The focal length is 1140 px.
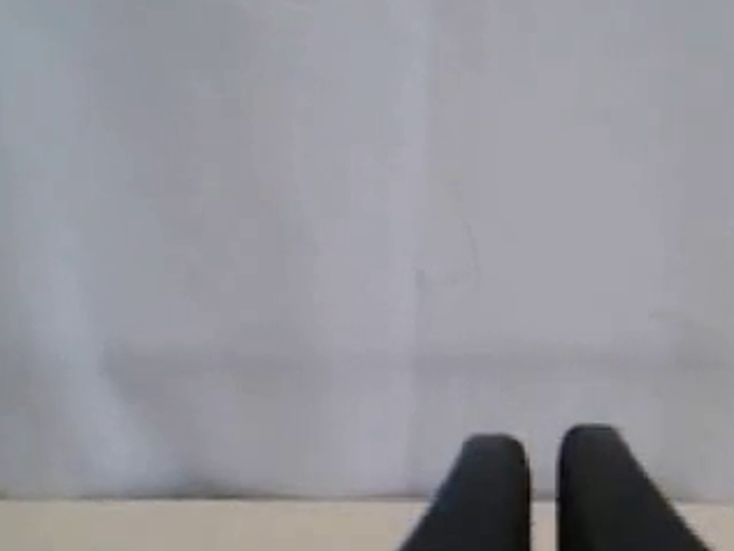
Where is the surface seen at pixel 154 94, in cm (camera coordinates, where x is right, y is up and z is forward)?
(-13.0, 11.3, 72.9)

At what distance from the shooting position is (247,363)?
0.811 metres

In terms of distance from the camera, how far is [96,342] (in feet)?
2.697

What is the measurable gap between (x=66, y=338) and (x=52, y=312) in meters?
0.021

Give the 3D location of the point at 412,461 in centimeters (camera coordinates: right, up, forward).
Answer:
(3.3, -13.3, 82.4)

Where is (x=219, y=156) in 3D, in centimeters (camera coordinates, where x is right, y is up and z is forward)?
(-9.3, 7.6, 74.2)

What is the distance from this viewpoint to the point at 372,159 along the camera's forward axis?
2.379ft

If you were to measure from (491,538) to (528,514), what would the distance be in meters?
0.012

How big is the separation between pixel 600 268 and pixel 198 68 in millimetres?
282

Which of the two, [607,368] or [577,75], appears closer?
[577,75]

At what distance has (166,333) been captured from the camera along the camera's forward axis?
80.9cm

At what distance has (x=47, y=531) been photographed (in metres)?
0.844

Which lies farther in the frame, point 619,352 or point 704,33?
point 619,352

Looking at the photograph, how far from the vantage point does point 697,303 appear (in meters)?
0.730

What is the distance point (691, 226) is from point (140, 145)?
35.3 cm

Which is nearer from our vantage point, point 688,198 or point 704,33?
point 704,33

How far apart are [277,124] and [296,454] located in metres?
0.250

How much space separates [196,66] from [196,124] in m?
0.038

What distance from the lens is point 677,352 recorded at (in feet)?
2.453

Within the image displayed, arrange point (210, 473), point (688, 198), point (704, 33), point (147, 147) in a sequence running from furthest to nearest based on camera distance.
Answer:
point (210, 473) > point (147, 147) > point (688, 198) > point (704, 33)

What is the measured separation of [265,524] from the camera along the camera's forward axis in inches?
32.41

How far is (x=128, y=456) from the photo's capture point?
2.830ft

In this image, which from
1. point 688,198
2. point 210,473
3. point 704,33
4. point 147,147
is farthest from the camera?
point 210,473
